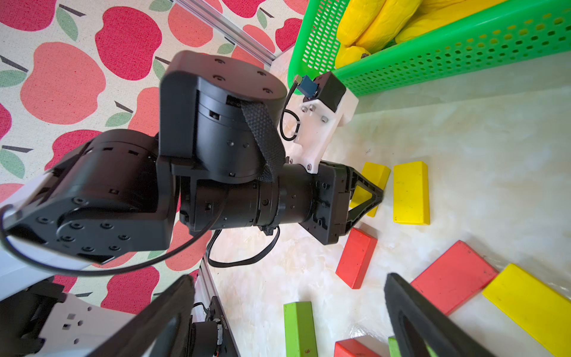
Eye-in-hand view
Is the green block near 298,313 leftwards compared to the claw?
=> nope
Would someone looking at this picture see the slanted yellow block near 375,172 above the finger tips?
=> yep
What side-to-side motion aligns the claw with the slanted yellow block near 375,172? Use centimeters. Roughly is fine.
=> right by 11 centimeters
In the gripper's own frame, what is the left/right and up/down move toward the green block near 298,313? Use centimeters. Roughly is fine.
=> right by 1 centimeter, down by 19 centimeters
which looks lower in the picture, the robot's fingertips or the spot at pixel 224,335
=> the spot at pixel 224,335
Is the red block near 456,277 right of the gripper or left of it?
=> right
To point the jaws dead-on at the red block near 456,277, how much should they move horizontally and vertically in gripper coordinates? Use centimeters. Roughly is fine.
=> right by 14 centimeters, down by 6 centimeters
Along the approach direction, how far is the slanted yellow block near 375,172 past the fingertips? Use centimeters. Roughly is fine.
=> 16 centimeters
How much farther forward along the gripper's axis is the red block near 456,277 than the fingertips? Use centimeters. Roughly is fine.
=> 5 centimeters
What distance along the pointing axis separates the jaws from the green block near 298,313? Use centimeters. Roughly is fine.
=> 10 centimeters
